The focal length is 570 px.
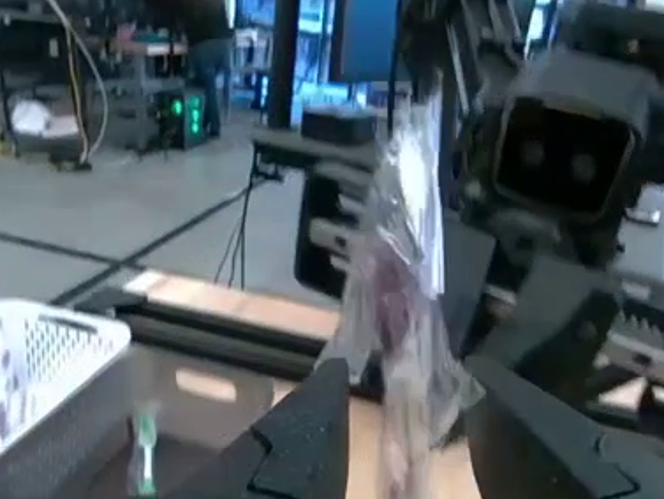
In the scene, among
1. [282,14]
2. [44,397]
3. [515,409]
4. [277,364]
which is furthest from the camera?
[282,14]

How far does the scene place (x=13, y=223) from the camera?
10.017ft

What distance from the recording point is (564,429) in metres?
0.07

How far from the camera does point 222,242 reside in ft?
10.25

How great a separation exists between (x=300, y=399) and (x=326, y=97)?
108.6 centimetres

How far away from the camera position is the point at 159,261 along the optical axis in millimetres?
2802

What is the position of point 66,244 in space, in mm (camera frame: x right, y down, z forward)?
(-1327, -23, 2887)

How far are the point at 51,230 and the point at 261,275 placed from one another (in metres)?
1.18

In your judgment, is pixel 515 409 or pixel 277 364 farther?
pixel 277 364

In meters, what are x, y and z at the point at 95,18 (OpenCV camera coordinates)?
(-1.694, -1.655, 4.217)

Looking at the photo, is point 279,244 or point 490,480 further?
point 279,244

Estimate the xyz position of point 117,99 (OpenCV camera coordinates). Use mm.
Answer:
(-1626, -1131, 4424)

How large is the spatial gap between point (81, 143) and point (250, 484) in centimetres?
457.8

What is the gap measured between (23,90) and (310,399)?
4916 mm

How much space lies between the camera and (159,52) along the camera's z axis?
450.5 cm

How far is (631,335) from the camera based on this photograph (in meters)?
0.20

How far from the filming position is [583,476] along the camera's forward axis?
6.1cm

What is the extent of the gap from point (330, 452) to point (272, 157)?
1.06 metres

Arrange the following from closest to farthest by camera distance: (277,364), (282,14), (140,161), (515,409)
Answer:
(515,409) < (277,364) < (282,14) < (140,161)

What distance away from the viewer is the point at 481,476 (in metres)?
0.09

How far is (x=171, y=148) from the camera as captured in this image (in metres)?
4.75

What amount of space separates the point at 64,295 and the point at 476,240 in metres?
2.51

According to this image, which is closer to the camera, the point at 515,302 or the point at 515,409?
the point at 515,409
